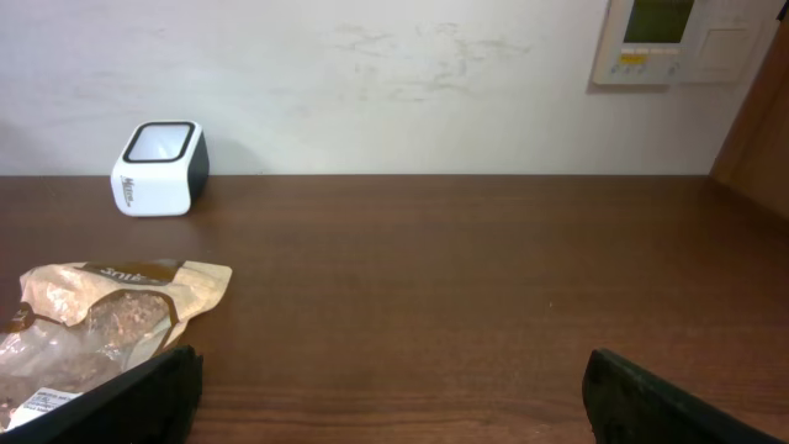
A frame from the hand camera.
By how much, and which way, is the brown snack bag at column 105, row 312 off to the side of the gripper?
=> Best guess: 8.5 inches left.
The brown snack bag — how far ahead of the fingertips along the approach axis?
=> 6.7 inches ahead.
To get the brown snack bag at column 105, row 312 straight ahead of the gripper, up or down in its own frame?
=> The gripper should go down.
